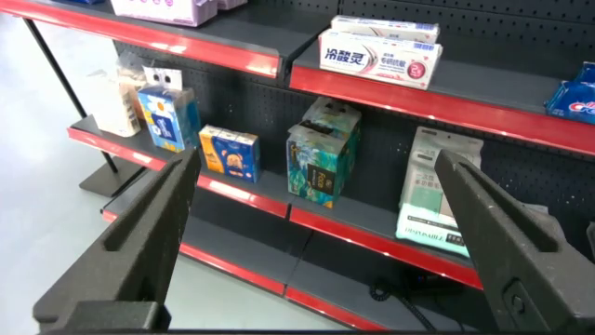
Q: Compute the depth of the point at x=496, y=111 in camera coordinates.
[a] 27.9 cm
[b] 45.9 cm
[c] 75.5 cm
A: [b] 45.9 cm
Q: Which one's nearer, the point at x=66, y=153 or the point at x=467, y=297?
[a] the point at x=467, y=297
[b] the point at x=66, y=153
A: [a] the point at x=467, y=297
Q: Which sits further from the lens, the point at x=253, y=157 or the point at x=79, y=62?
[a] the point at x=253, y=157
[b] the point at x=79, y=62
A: [b] the point at x=79, y=62
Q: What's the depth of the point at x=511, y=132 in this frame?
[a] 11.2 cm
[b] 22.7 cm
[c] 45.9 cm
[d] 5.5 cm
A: [c] 45.9 cm
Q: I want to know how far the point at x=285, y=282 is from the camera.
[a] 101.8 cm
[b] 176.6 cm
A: [a] 101.8 cm
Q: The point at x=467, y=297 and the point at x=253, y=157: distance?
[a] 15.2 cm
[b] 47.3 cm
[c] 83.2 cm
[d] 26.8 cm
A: [c] 83.2 cm
